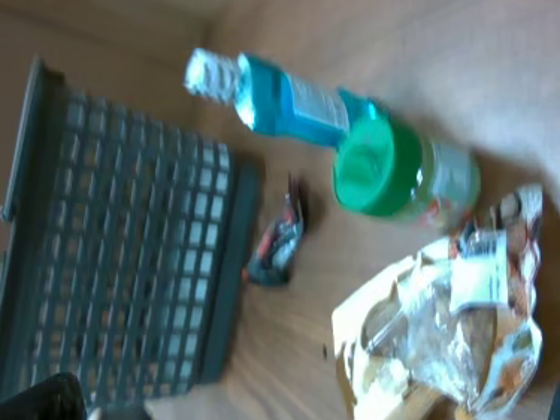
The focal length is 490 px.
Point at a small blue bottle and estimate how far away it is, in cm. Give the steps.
Pixel: (287, 108)
Endpoints: (265, 135), (288, 74)
Apparent size = sqrt((288 - 265)^2 + (135 - 74)^2) = 65 px
Real size: about 5.4 cm
Distance = focal length * real size / apparent size = 490 * 5.4 / 65 = 40.7 cm
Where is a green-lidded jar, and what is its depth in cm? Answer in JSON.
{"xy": [406, 178], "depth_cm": 29.5}
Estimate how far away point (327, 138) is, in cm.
41.1
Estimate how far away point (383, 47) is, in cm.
46.7
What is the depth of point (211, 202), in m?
0.615
